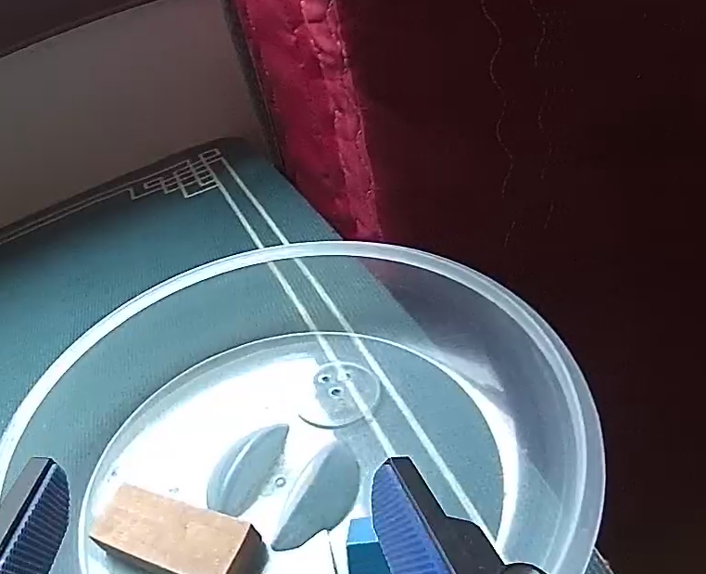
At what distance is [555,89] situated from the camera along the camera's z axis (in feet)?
0.88

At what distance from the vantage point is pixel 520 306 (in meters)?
0.22

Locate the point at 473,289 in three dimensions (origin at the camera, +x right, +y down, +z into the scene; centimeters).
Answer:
(5.1, 0.1, 23.7)

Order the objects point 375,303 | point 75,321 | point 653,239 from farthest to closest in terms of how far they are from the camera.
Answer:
point 653,239
point 75,321
point 375,303

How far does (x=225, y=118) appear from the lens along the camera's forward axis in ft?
1.64

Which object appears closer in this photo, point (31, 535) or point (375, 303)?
point (31, 535)

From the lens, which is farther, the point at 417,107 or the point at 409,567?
the point at 417,107

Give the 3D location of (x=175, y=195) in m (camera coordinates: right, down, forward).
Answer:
(-0.138, -0.074, 0.431)

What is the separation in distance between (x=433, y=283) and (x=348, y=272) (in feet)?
0.15

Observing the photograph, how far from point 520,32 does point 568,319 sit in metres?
0.19

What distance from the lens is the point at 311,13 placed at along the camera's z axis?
0.25 meters

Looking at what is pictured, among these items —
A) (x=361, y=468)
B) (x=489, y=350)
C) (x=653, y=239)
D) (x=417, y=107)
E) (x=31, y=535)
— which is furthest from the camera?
(x=653, y=239)

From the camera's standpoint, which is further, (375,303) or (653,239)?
(653,239)

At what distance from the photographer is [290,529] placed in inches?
7.53

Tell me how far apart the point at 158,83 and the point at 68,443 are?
13.48 inches

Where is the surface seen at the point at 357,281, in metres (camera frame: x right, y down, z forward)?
(0.002, -0.003, 0.278)

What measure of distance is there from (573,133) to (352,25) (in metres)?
0.13

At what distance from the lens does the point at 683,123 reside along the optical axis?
0.31 meters

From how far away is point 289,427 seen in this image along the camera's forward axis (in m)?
0.23

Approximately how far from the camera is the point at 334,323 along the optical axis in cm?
28.2

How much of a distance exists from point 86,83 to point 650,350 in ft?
1.68

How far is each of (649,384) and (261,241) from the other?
0.32m

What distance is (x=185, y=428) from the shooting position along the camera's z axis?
0.24 m
